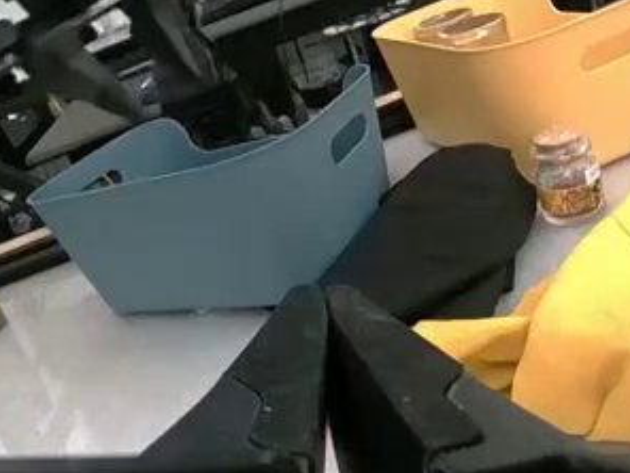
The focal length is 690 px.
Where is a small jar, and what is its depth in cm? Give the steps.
Position in the image: (571, 194)
Endpoints: (560, 125), (574, 222)
Span in pixels = sqrt((574 - 560)^2 + (222 - 125)^2) = 98 px
Actual span ≈ 6.5 cm
Depth = focal length * actual span / span in pixels = 690 * 6.5 / 98 = 45.8 cm
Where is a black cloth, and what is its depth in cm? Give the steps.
Position in the image: (428, 258)
Endpoints: (387, 194), (507, 289)
Span in pixels = sqrt((507 - 387)^2 + (289 - 194)^2) = 153 px
Actual span ≈ 10.3 cm
Depth = focal length * actual span / span in pixels = 690 * 10.3 / 153 = 46.5 cm
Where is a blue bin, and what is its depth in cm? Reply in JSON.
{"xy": [192, 226], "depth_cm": 47.5}
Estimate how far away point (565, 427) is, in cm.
28.9
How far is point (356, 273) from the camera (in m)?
0.43
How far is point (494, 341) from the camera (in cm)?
31.1
